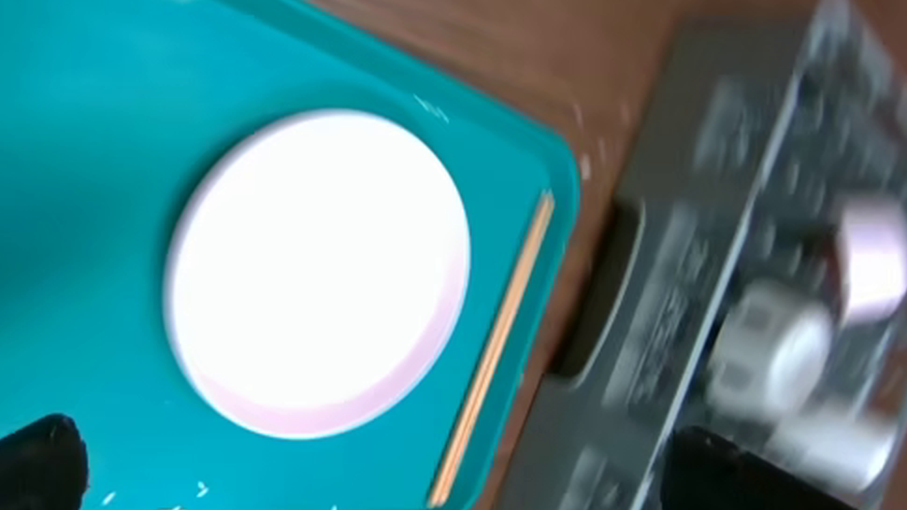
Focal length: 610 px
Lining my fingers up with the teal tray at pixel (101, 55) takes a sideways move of 5 inches to the left.
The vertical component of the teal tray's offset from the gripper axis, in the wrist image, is 1 inch up.
